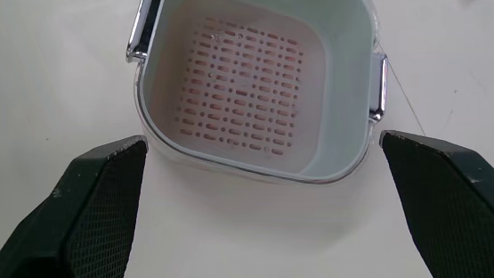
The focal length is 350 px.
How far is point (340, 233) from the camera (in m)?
0.25
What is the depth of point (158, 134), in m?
0.20
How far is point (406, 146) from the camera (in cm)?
8.9
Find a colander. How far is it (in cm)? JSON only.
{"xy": [262, 76], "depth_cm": 27.8}
